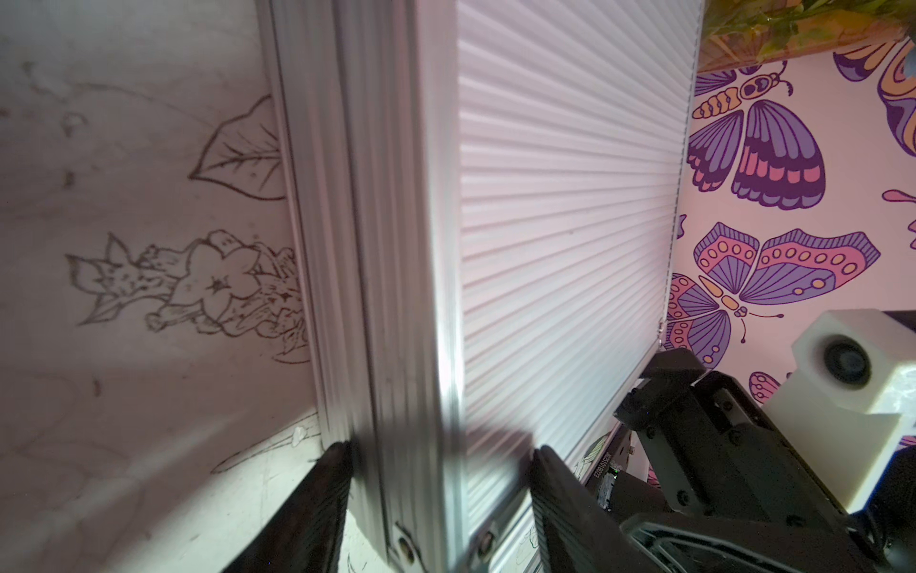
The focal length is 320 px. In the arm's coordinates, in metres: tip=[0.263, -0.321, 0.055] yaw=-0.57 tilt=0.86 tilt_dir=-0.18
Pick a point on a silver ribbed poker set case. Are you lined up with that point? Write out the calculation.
Silver ribbed poker set case: pixel (484, 126)
Going straight down, the gripper lands at: (443, 462)
Error right in the image ≈ -0.012 m, after correcting for the viewing angle (in raw pixels, the point is right of the landing spot)
Error up in the image ≈ 0.081 m
Image right, in the arm's axes = (cos(yaw), sin(yaw)) = (cos(-0.57), sin(-0.57)) = (0.842, -0.540)
Image up, in the arm's axes = (-sin(yaw), cos(yaw)) = (0.540, 0.842)
Move = error right × image right + error up × image up = -0.012 × (0.842, -0.540) + 0.081 × (0.540, 0.842) = (0.034, 0.075) m
Goal = tip + move = (0.263, -0.321) + (0.034, 0.075) = (0.297, -0.246) m
Distance to move = √(0.034² + 0.075²) = 0.082 m
Lined up (within 0.02 m)? 0.082 ≥ 0.02, so no
